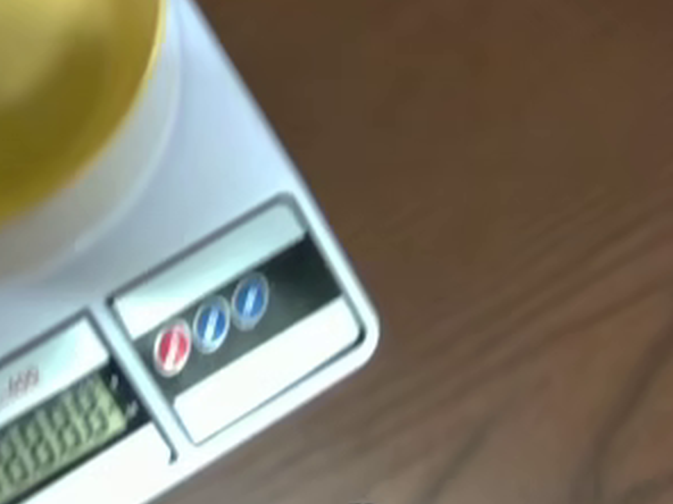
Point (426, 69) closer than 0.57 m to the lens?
yep

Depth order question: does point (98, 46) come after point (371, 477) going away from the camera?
nope

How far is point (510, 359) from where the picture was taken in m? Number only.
0.273

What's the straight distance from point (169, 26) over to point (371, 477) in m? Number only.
0.163

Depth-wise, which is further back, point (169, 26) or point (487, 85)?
point (487, 85)

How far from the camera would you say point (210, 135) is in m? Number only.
0.233

